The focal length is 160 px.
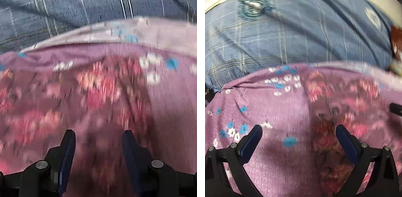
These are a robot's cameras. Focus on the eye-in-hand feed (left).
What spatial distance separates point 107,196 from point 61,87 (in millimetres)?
140

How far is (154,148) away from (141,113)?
0.042m

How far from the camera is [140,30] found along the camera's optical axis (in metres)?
0.255

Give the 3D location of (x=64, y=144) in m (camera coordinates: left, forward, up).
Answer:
(0.022, 0.099, -0.030)

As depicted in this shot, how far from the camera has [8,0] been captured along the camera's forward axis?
23.1 cm

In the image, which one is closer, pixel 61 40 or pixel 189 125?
pixel 189 125

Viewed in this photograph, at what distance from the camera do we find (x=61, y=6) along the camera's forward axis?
0.255 m

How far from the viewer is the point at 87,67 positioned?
227 mm

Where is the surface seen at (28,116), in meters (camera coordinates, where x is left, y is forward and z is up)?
(0.089, 0.189, -0.024)

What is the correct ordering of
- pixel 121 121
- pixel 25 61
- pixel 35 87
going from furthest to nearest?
pixel 25 61, pixel 35 87, pixel 121 121

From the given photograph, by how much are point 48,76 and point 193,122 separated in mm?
198

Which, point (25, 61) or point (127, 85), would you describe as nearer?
point (127, 85)

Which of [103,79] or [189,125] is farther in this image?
[103,79]

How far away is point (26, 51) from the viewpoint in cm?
29.0

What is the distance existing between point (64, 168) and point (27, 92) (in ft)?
0.532

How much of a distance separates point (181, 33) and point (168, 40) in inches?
1.40

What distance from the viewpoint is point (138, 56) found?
9.13 inches

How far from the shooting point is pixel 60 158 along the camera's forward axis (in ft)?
0.279

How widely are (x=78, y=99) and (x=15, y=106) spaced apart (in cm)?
9.2

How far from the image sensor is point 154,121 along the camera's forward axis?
0.177 meters

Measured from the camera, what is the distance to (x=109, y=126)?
160 millimetres

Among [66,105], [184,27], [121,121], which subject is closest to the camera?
[121,121]

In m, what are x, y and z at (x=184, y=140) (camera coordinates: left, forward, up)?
(-0.096, 0.157, -0.048)
